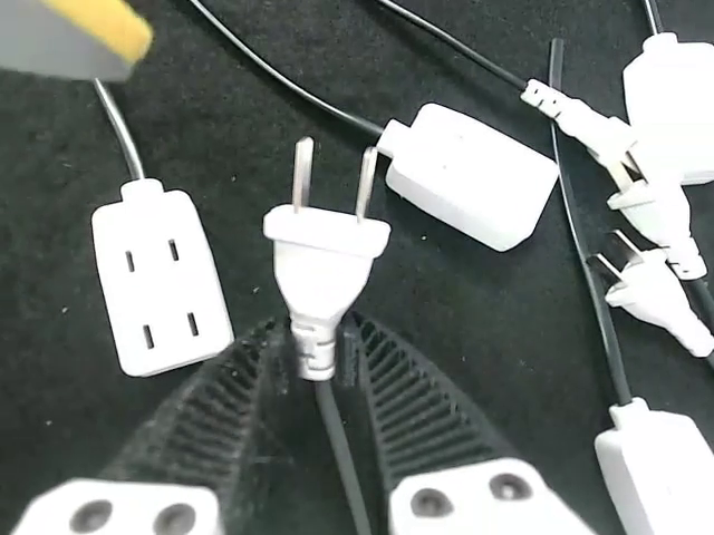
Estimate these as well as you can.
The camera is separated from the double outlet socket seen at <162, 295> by 14 cm.
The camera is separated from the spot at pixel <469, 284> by 17 cm.
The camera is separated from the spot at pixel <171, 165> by 17 cm.
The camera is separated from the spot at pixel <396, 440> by 9 cm.
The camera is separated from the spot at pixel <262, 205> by 17 cm.
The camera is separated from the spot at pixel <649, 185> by 17 cm.
